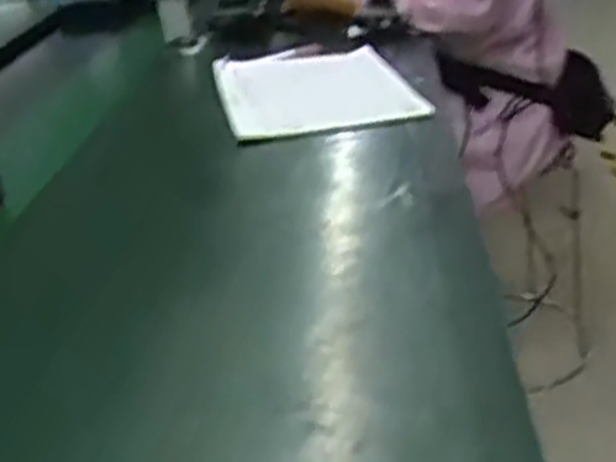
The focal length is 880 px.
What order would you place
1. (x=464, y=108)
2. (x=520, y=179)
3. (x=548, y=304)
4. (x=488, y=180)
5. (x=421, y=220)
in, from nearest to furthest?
(x=421, y=220) < (x=464, y=108) < (x=488, y=180) < (x=520, y=179) < (x=548, y=304)

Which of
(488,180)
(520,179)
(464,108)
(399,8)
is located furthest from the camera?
(520,179)

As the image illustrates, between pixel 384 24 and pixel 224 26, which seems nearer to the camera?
pixel 384 24

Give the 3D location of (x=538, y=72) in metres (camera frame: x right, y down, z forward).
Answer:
(0.337, -0.232, 1.280)

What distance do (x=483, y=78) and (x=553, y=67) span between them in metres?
0.120

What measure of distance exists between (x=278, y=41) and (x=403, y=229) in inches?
28.78

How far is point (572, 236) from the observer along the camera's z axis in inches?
63.10

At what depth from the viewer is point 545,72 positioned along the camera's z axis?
4.165ft

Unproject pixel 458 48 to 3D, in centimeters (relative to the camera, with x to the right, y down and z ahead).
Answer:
(24.2, -29.2, 140.5)

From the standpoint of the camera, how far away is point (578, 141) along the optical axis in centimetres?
146.3

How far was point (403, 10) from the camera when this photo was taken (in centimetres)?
113.2

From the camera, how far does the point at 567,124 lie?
1417mm

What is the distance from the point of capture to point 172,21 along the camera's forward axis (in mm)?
1253

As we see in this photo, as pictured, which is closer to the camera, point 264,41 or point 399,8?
point 399,8

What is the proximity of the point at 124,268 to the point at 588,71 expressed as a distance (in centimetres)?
82.6

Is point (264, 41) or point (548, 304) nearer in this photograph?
point (264, 41)

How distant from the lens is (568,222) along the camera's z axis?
5.094 feet

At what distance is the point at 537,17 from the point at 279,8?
0.400 metres

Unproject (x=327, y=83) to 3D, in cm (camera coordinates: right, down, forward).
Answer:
(2.4, -18.0, 107.1)

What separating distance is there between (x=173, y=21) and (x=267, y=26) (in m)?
0.168

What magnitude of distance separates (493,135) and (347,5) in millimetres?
306

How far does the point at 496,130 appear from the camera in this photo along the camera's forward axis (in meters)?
1.326

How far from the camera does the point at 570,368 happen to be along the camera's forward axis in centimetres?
185.7
